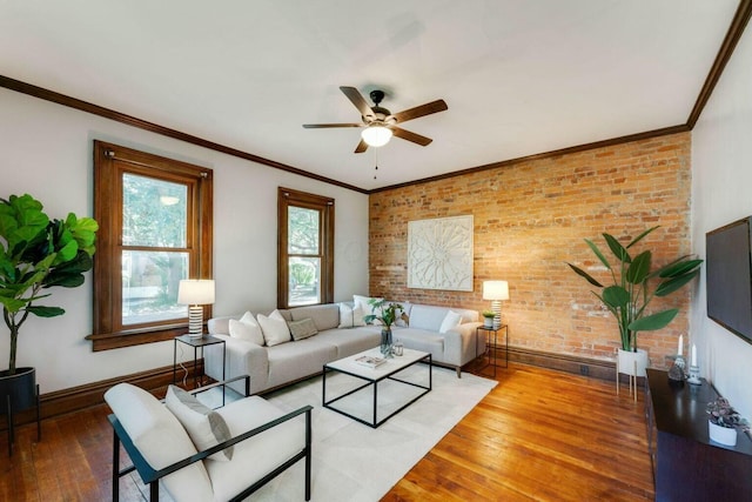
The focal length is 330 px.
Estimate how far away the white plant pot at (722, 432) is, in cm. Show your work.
Edge pixels: (708, 430), (737, 440)
Actual span ≈ 15.5 cm
Span in the image = √((737 − 708)² + (440 − 430)²) = 31 px
Distance = focal length × actual span ÷ span in the image = 330 × 15.5 ÷ 31 = 165.0 cm
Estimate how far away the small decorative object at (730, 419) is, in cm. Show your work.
Edge pixels: (723, 398), (723, 446)
Actual span ≈ 25.2 cm
Span in the image = 446 − 398 = 48 px
Distance = focal length × actual span ÷ span in the image = 330 × 25.2 ÷ 48 = 173.2 cm
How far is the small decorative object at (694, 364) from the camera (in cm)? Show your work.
Edge pixels: (694, 343), (694, 385)
Actual span ≈ 31.7 cm
Span in the image = 385 − 343 = 42 px
Distance = focal length × actual span ÷ span in the image = 330 × 31.7 ÷ 42 = 249.1 cm
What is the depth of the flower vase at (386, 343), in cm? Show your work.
Edge pixels: (386, 327), (386, 358)
Actual span ≈ 32.8 cm
Span in the image = 358 − 327 = 31 px
Distance = focal length × actual span ÷ span in the image = 330 × 32.8 ÷ 31 = 349.2 cm
